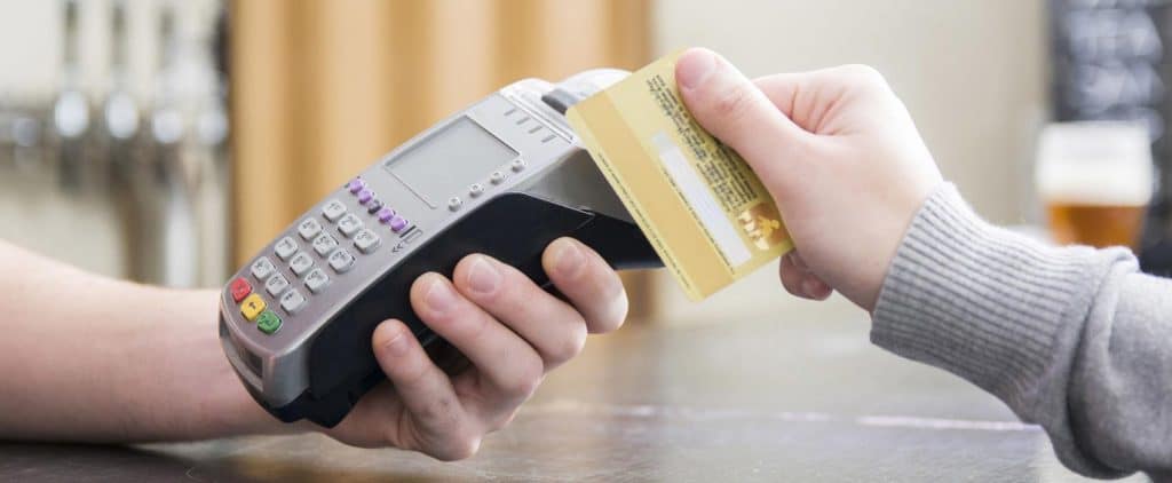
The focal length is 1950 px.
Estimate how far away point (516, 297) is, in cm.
72.8
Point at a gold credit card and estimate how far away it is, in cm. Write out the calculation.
Pixel: (679, 182)
Edge pixels: (608, 88), (751, 271)
Span in the image = √((751 − 608)² + (271 − 88)²) = 232 px
Actual span ≈ 8.4 cm
Depth = focal length × actual span ÷ span in the image = 1950 × 8.4 ÷ 232 = 70.6 cm
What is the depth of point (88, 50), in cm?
179.5
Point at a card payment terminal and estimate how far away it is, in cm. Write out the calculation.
Pixel: (417, 235)
Edge pixels: (234, 365), (624, 73)
Span in the image = √((624 − 234)² + (365 − 73)²) = 487 px
Actual span ≈ 18.3 cm
Depth = focal length × actual span ÷ span in the image = 1950 × 18.3 ÷ 487 = 73.3 cm
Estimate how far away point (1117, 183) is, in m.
1.577
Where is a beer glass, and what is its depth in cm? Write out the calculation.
Pixel: (1094, 182)
Edge pixels: (1086, 123), (1103, 246)
Span in the image = √((1103 − 1086)² + (246 − 123)²) = 124 px
Actual span ≈ 10.3 cm
Depth = focal length × actual span ÷ span in the image = 1950 × 10.3 ÷ 124 = 162.0 cm
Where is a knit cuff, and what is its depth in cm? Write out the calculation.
Pixel: (983, 301)
Edge pixels: (896, 254), (1072, 350)
Span in the image = √((1072 − 896)² + (350 − 254)²) = 200 px
Actual span ≈ 6.7 cm
Depth = focal length × actual span ÷ span in the image = 1950 × 6.7 ÷ 200 = 65.3 cm
